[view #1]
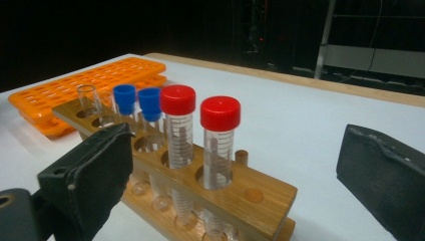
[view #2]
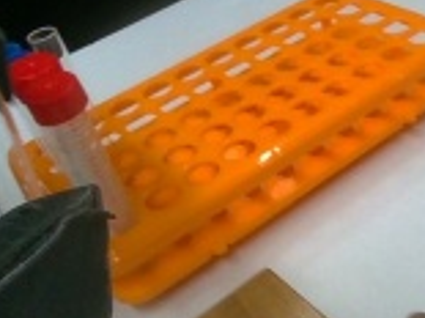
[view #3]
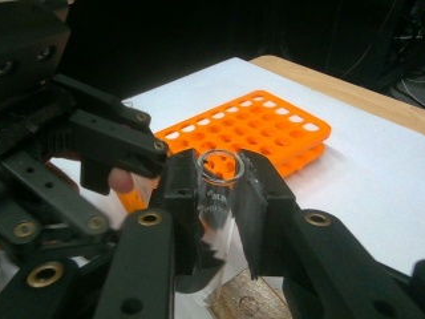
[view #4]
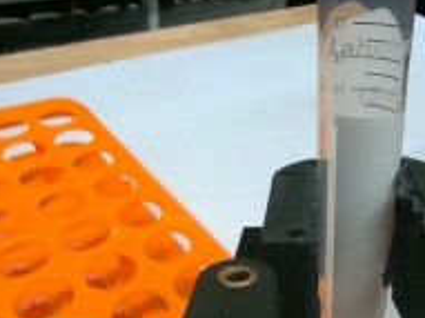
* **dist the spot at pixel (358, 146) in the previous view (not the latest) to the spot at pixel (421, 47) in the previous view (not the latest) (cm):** 174
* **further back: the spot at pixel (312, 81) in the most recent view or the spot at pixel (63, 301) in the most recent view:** spot at pixel (312, 81) in the most recent view
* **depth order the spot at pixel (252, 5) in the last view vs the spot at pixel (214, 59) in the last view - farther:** spot at pixel (252, 5) in the last view
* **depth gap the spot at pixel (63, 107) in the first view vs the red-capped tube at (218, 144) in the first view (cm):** 11
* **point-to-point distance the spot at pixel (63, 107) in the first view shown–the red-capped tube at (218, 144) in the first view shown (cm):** 19
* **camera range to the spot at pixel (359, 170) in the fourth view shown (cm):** 8
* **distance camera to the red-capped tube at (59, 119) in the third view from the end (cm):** 23
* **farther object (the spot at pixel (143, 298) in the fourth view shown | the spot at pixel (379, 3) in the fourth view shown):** spot at pixel (143, 298) in the fourth view shown
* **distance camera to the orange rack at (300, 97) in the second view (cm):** 32
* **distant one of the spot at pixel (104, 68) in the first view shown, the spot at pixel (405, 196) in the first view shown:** spot at pixel (104, 68) in the first view shown
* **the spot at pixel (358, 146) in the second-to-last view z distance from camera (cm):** 38
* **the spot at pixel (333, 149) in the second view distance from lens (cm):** 32
